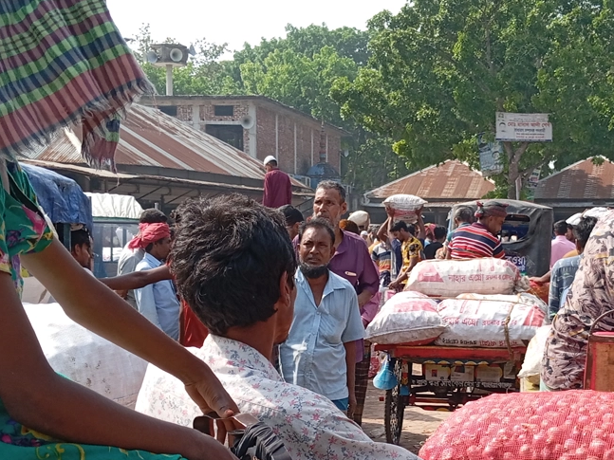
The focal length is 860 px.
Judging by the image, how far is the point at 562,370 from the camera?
396 centimetres

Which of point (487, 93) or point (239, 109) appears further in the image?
point (239, 109)

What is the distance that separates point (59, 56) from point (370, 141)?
155ft

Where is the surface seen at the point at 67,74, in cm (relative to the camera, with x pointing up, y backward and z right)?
(24, -138, -37)

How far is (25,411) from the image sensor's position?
1315 millimetres

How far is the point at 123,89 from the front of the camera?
1.46 m

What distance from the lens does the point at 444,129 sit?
1031 inches

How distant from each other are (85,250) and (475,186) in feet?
97.6

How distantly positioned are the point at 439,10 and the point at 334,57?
29729 mm

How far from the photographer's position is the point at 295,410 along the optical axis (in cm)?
178

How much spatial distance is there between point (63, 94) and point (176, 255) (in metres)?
0.73

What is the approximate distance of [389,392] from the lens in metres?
6.78

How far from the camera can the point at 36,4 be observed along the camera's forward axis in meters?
1.36

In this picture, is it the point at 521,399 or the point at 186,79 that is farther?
the point at 186,79

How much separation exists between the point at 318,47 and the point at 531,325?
221 ft

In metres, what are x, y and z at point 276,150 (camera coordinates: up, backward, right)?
(3.62, -39.51, -1.34)

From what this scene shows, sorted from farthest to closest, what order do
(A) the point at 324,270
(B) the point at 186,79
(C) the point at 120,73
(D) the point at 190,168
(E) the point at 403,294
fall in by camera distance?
1. (B) the point at 186,79
2. (D) the point at 190,168
3. (E) the point at 403,294
4. (A) the point at 324,270
5. (C) the point at 120,73

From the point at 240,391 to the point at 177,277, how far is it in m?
0.34

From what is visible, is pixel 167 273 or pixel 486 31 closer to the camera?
pixel 167 273

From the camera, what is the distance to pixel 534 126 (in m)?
24.8

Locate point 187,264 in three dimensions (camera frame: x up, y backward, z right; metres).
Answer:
(-0.08, -2.03, -0.27)

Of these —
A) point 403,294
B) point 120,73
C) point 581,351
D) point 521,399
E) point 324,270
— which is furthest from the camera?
point 403,294

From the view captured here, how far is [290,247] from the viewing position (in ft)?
6.62
